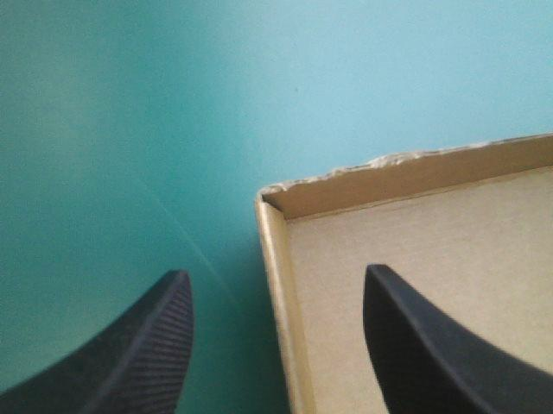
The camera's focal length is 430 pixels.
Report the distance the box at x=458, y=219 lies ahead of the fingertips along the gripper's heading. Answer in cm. 8.7 cm
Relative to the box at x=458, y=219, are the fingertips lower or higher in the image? Lower
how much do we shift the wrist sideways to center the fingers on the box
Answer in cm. Right by 8.9 cm
